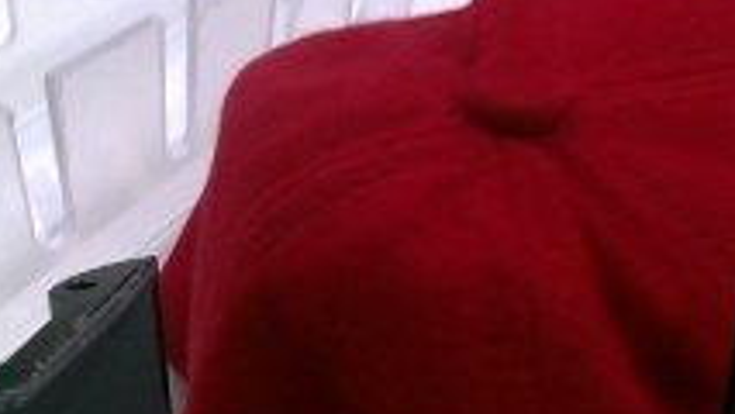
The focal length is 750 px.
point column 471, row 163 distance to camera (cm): 11.0
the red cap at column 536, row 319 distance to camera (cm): 9.9
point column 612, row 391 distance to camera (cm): 9.9
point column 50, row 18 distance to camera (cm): 22.3
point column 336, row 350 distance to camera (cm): 10.7
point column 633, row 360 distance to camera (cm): 10.5
